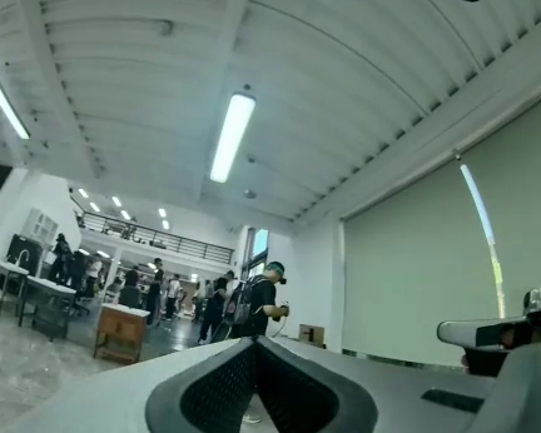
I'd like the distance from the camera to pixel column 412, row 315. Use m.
1.442 m
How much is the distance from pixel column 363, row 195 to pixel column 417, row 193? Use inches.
25.8 in
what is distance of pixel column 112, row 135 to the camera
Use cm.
196.5 cm
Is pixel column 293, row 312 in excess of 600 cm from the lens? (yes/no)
No
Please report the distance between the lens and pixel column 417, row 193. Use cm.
184.9 cm
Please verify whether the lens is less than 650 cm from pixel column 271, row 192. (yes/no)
Yes
